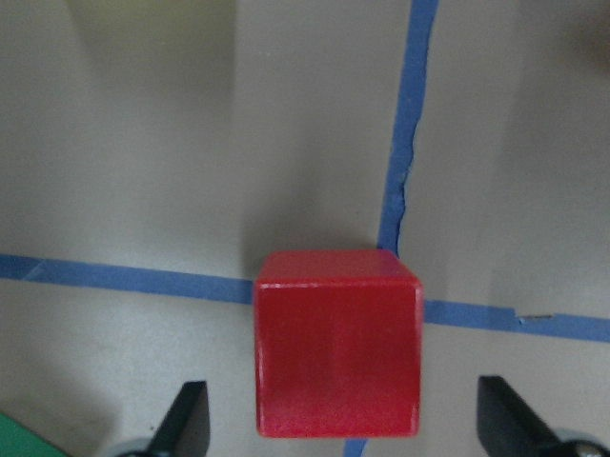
1. How far is point (308, 407) from where the picture was taken (centimeters)?
13.1 cm.
2. Estimate the camera's range to point (326, 307). [centimeters]
12.7 cm.
3. I want to know how far point (400, 60) is from the camera. [centimeters]
16.6 cm.
4. Under 5 cm from the camera, point (166, 440)?
No.
